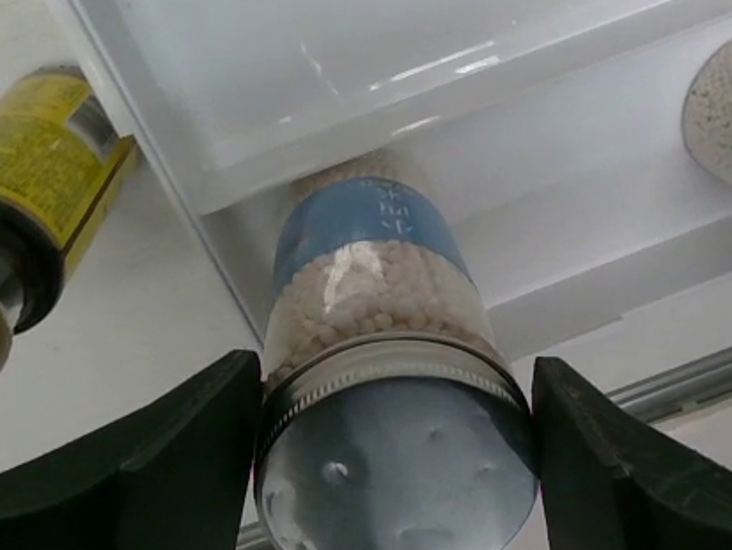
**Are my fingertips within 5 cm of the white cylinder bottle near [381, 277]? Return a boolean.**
True

